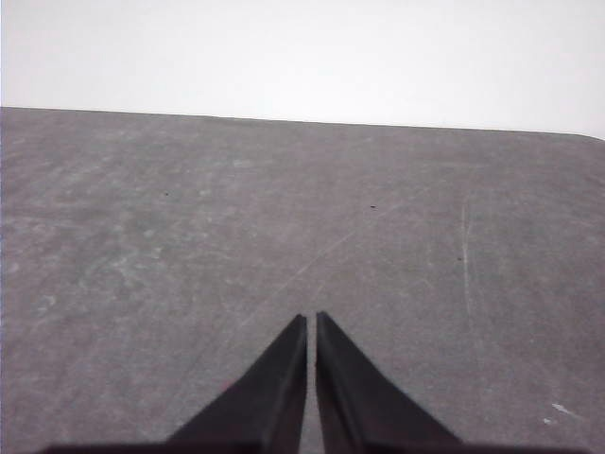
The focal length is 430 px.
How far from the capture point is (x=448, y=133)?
26.35 inches

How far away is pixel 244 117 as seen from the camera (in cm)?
70.1

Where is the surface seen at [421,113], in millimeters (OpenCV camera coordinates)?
(174, -178, 674)

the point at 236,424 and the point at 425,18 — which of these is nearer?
the point at 236,424

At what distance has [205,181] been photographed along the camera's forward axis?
50.0cm

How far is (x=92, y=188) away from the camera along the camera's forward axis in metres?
0.47

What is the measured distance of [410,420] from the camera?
0.237ft

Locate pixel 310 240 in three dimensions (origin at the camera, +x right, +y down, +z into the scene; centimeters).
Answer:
(0.0, 1.4, 39.6)

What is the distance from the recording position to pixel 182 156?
561mm

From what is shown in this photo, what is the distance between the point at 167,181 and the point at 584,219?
0.46 m

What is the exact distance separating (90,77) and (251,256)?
0.50m

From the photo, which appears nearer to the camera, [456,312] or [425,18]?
[456,312]

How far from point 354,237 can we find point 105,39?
0.52m

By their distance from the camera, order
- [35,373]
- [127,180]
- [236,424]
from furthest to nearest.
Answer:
[127,180] → [35,373] → [236,424]

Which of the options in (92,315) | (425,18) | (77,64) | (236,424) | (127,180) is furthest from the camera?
(77,64)

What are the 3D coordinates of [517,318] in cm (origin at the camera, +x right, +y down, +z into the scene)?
(15.1, 6.8, 31.4)

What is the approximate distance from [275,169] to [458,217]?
0.22m

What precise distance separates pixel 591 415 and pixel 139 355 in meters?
0.27

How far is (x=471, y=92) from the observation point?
2.145 ft

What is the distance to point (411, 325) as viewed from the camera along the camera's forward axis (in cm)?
30.4

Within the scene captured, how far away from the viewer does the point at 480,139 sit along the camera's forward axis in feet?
2.12

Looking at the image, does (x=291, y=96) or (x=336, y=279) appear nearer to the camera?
(x=336, y=279)

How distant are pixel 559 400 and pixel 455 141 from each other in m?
0.46
